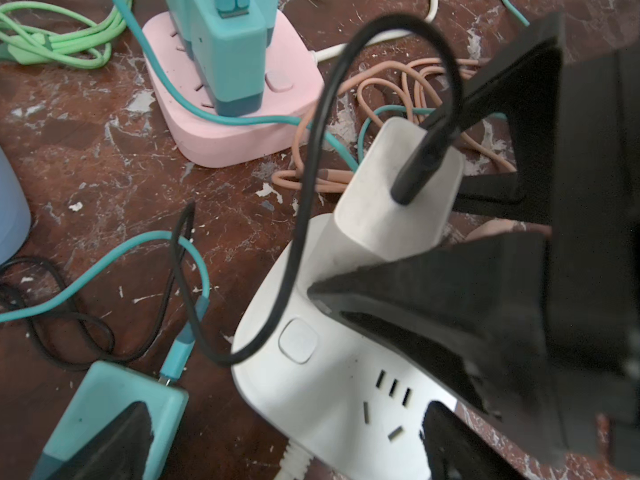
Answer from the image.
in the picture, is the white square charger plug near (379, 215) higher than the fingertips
yes

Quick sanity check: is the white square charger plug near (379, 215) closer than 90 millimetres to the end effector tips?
yes

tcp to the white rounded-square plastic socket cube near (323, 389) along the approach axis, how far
26 millimetres

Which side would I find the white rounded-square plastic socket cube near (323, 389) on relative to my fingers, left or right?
right

